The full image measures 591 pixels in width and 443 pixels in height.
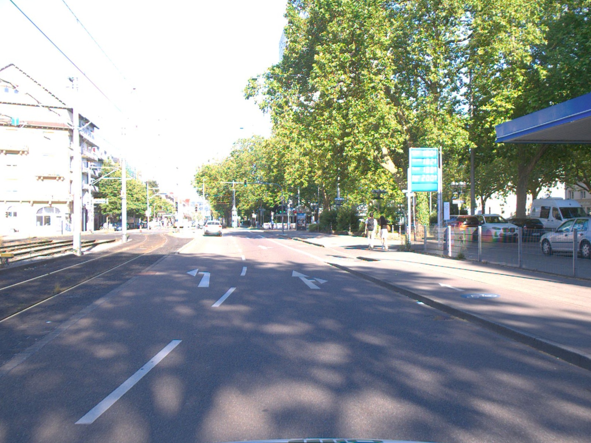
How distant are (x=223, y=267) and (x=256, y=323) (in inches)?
365

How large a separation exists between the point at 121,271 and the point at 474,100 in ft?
125

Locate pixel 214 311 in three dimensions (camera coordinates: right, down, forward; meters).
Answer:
(-1.27, 1.36, 9.43)

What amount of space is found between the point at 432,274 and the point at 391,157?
30.6 m

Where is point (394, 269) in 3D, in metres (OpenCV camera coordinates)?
(2.75, 1.26, 16.48)

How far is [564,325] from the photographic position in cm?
797

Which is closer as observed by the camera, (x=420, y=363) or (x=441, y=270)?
(x=420, y=363)

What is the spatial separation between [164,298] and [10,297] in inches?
111

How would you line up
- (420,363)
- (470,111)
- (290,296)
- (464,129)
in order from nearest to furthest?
1. (420,363)
2. (290,296)
3. (464,129)
4. (470,111)

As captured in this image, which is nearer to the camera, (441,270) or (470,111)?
(441,270)

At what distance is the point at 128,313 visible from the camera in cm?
915

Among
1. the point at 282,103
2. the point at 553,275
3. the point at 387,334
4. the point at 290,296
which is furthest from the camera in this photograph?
the point at 282,103

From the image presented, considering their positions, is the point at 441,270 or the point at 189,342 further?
the point at 441,270

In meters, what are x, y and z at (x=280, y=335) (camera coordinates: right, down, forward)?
(-0.19, 1.41, 7.77)

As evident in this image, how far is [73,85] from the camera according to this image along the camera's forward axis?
2680cm

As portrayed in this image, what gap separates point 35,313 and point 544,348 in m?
7.21

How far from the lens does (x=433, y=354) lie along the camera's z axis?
6815 mm

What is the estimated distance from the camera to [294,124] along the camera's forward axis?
40.7 m

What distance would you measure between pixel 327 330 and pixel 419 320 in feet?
5.77

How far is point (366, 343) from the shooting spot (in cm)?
735

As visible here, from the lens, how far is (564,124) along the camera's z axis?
2079 cm

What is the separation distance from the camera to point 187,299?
10753 millimetres

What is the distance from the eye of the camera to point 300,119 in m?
41.7
